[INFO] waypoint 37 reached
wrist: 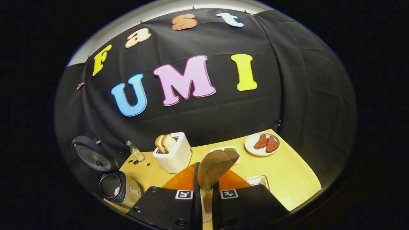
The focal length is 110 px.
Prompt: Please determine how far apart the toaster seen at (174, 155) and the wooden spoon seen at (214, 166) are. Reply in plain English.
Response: My estimate is 0.383 m.

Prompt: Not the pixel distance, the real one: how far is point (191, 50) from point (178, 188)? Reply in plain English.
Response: I'd say 0.739 m.

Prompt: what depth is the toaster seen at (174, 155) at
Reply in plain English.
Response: Roughly 0.399 m from the viewpoint.

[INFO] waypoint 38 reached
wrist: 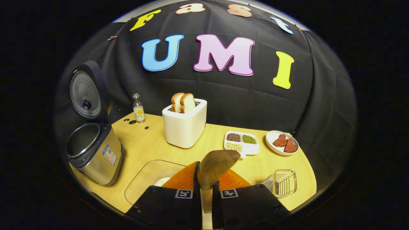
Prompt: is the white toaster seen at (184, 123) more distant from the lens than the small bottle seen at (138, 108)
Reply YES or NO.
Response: NO

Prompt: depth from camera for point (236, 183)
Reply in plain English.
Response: I'd estimate 0.077 m.

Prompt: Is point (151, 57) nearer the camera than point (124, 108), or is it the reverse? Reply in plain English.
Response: Point (151, 57), it seems.

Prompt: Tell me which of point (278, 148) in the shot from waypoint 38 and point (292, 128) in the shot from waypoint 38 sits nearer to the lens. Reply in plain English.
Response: The closer one is point (278, 148) in the shot from waypoint 38.

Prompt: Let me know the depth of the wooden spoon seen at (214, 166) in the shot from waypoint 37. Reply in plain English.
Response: Somewhere near 0.070 m.

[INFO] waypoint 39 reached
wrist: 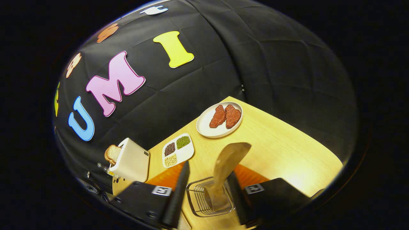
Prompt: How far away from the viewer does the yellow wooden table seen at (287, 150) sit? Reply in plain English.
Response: I'd estimate 0.190 m.

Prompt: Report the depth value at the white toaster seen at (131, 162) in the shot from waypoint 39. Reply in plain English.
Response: Its depth is about 0.307 m.

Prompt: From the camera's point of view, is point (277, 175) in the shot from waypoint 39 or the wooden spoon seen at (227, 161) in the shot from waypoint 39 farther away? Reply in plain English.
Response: The farther one is point (277, 175) in the shot from waypoint 39.

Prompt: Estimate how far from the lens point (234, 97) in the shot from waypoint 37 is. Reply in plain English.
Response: It's 0.675 m away.

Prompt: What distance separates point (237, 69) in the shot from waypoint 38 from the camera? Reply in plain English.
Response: Its depth is about 0.522 m.

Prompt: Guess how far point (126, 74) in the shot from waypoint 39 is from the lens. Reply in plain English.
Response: That's 0.397 m.

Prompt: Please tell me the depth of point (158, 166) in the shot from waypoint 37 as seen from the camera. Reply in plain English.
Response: Roughly 0.519 m from the viewpoint.

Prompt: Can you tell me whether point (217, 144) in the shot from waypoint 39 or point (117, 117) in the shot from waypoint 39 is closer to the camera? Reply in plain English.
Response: Point (217, 144) in the shot from waypoint 39 is the nearer one.

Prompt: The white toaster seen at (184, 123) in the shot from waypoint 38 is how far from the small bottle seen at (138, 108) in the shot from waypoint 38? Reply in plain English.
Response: approx 0.351 m

